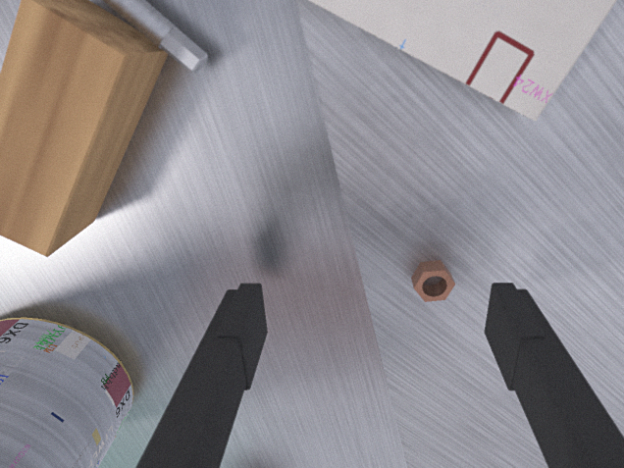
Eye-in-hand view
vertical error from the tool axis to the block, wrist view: Up by 0.06 m.
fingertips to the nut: 0.03 m.
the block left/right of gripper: Left.
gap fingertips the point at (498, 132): 0.07 m.
